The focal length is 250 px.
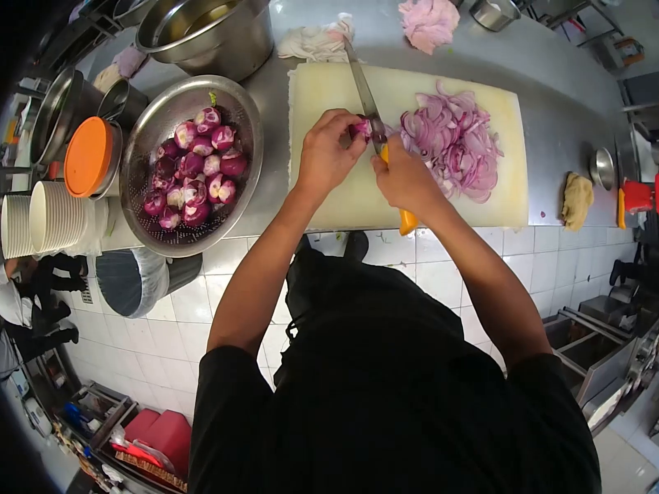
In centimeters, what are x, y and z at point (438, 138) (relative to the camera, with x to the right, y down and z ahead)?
(17.6, -18.3, 36.2)

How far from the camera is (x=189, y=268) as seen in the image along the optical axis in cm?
118.5

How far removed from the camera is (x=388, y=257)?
1328 millimetres

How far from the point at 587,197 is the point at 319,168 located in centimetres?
65.9

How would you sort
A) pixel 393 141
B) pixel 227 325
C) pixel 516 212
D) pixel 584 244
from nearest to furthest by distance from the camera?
1. pixel 227 325
2. pixel 393 141
3. pixel 516 212
4. pixel 584 244

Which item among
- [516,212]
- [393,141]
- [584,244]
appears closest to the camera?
[393,141]

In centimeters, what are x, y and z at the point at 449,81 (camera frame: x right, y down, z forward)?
(21.7, -32.2, 36.8)

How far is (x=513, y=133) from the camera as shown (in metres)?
0.36

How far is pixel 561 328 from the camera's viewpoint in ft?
4.22

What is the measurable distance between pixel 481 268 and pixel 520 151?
312mm

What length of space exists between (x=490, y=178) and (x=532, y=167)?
0.623 ft

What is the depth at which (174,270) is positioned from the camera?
40.75 inches

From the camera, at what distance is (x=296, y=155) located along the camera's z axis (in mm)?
392

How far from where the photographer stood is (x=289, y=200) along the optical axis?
13.53 inches

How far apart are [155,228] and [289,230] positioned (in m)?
0.27

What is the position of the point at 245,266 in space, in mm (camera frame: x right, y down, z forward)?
(-108, 25, 311)

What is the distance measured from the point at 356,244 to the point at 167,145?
1051mm

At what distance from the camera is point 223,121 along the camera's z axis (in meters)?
0.40

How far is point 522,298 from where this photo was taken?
24.1 cm

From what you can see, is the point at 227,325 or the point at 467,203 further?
the point at 467,203

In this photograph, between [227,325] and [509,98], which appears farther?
[509,98]

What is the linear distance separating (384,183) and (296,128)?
0.18 m
